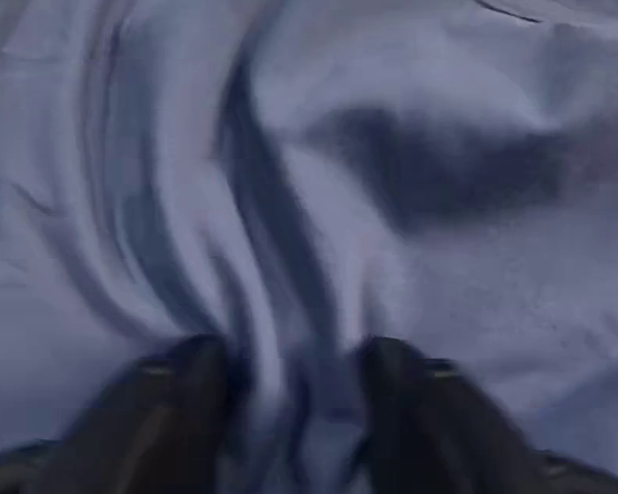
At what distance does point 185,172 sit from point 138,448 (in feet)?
0.28

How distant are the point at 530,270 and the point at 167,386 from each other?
0.12 meters

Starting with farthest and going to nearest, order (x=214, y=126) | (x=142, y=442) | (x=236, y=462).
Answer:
1. (x=214, y=126)
2. (x=236, y=462)
3. (x=142, y=442)

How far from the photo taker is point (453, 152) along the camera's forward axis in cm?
13.9

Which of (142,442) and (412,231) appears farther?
(412,231)

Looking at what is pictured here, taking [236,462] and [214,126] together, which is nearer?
[236,462]

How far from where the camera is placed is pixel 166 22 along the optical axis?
148 millimetres

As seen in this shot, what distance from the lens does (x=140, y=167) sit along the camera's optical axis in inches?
5.53

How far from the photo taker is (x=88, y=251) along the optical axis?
0.438 feet

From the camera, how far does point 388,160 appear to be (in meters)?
0.14

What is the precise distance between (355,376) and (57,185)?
0.382ft

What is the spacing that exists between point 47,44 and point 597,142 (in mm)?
221

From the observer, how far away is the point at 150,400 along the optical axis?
0.322 ft

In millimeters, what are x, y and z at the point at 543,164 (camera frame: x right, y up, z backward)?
(79, 25, -134)

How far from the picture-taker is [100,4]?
0.15m

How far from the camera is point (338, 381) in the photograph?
0.423 feet

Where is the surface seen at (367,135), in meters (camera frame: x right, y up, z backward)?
(0.019, 0.037, -0.141)

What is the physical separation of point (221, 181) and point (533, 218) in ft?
0.35

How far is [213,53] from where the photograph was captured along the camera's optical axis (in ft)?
0.47

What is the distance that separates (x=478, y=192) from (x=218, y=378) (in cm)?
10.0

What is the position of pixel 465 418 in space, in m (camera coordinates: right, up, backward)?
(0.035, -0.040, -0.093)

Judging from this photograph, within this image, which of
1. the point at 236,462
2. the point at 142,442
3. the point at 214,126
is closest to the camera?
the point at 142,442

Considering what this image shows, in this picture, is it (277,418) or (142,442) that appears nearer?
(142,442)
